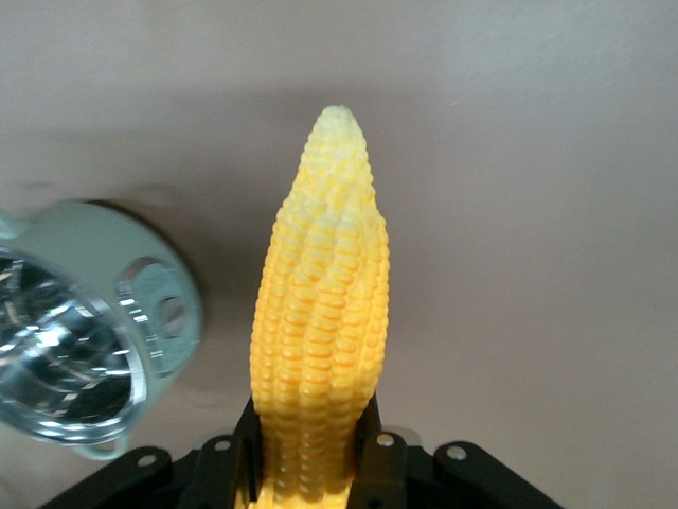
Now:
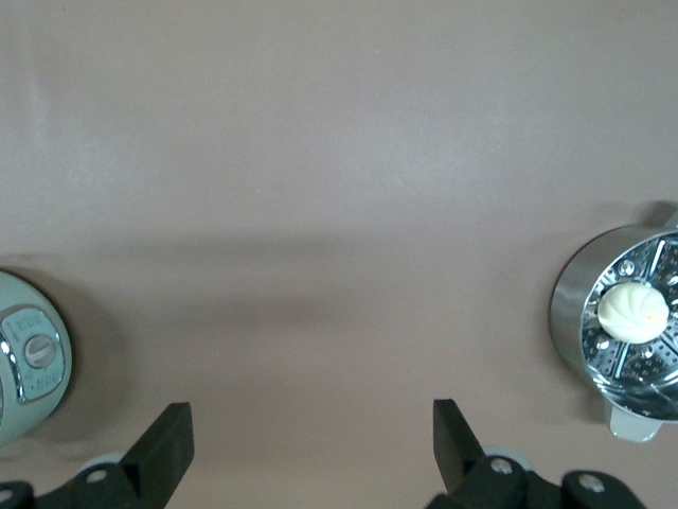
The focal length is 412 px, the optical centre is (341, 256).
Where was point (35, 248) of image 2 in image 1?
[143, 179]
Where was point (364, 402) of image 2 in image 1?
[558, 382]
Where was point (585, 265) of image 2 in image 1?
out of view
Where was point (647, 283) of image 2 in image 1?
out of view
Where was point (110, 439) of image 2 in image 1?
[245, 392]
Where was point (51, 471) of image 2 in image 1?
[185, 413]
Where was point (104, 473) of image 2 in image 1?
on the gripper
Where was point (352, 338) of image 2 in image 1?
[559, 310]
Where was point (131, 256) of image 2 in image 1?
[267, 192]
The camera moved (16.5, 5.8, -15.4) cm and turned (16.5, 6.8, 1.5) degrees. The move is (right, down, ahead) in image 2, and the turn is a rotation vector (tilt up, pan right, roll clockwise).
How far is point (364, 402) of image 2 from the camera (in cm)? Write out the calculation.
In image 1: (558, 382)
Lens distortion: small
With the camera's turn undone = (558, 382) rotated by (-16.5, -6.8, -1.5) degrees = (529, 510)
Parallax in x = 529 − 364 = 165 px
Pixels from centre = 529 − 341 = 188 px
Depth = (focal length × move right − pixels from centre × move ahead) ÷ parallax = (412 × 16.5 − 188 × (-15.4)) ÷ 165 = (6798 − (-2895.2)) ÷ 165 = 9693.2 ÷ 165 = 58.7 cm
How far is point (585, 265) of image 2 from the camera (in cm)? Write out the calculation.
In image 1: out of view, so can't triangulate
Estimated depth ≈ 50.9 cm
